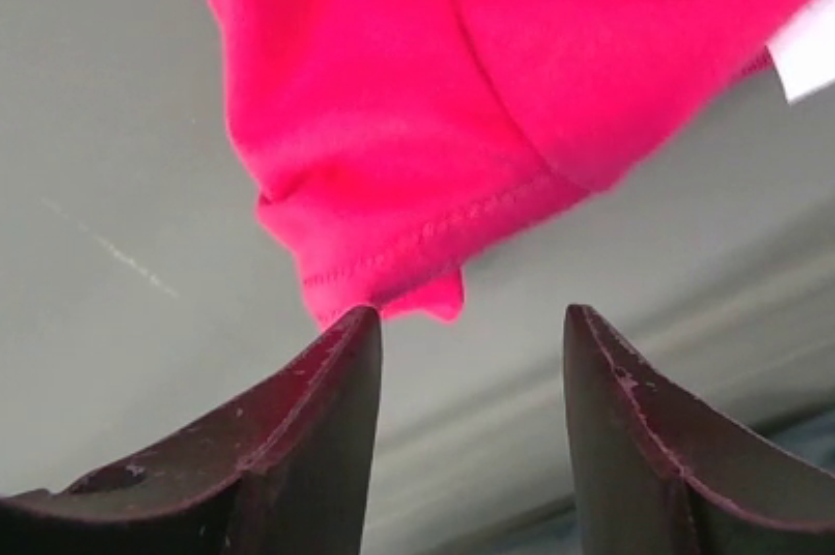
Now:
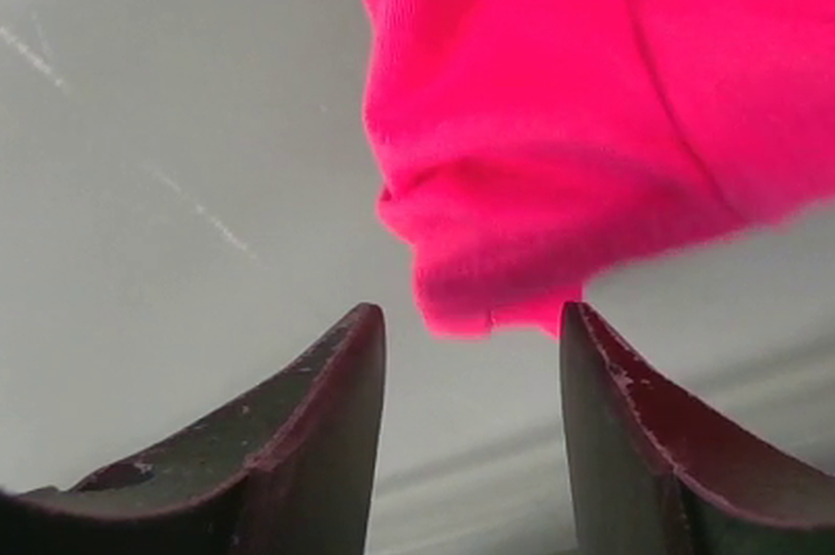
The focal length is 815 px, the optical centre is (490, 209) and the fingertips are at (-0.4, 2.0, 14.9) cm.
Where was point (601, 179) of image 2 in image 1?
[451, 167]
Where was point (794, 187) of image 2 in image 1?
[617, 155]
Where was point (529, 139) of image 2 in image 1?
[381, 136]
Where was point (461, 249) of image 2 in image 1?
[340, 247]
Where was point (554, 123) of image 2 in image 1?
[400, 118]
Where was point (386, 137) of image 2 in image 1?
[251, 147]
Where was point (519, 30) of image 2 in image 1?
[362, 35]
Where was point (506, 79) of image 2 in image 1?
[355, 83]
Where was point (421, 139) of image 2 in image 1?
[283, 146]
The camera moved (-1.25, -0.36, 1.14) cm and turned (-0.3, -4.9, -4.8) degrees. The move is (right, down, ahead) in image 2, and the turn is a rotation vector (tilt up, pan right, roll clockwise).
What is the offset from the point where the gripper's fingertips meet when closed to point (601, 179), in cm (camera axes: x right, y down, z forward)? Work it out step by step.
Match in image 1: (451, 167)
Lens distortion: small
Without the rotation = (451, 167) rotated by (0.3, 4.9, 4.8) degrees = (524, 163)
Disparity in x = 524 − 601 = -77 px
Pixels from centre = 524 − 490 = 34 px
Depth = (focal length × move right − pixels from centre × move ahead) ÷ disparity = (815 × (-1.25) − 34 × 1.14) ÷ (-77) = (-1018.75 − 38.76) ÷ (-77) = -1057.51 ÷ (-77) = 13.7 cm
Right of the camera = (x − centre x) × depth ÷ focal length = (601 − 490) × 13.7 ÷ 815 = 1.9 cm
Down from the camera = (y − centre y) × depth ÷ focal length = (179 − 209) × 13.7 ÷ 815 = -0.5 cm
Offset = (right, down, depth) − fingertips = (1.9, -0.5, 13.7) − (-0.4, 2.0, 14.9) = (2.3, -2.5, -1.2) cm
Between the fingers? no
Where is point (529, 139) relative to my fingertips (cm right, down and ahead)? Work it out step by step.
Match in image 1: (381, 136)
Lens distortion: small
Without the rotation = (381, 136) rotated by (0.3, 4.9, 4.8) degrees = (458, 126)
Disparity in x = 458 − 529 = -71 px
Pixels from centre = 458 − 490 = -32 px
Depth = (focal length × move right − pixels from centre × move ahead) ÷ disparity = (815 × (-1.25) − (-32) × 1.14) ÷ (-71) = (-1018.75 − (-36.48)) ÷ (-71) = -982.27 ÷ (-71) = 13.8 cm
Right of the camera = (x − centre x) × depth ÷ focal length = (529 − 490) × 13.8 ÷ 815 = 0.7 cm
Down from the camera = (y − centre y) × depth ÷ focal length = (139 − 209) × 13.8 ÷ 815 = -1.2 cm
Offset = (right, down, depth) − fingertips = (0.7, -1.2, 13.8) − (-0.4, 2.0, 14.9) = (1.1, -3.2, -1.1) cm
Between the fingers? no
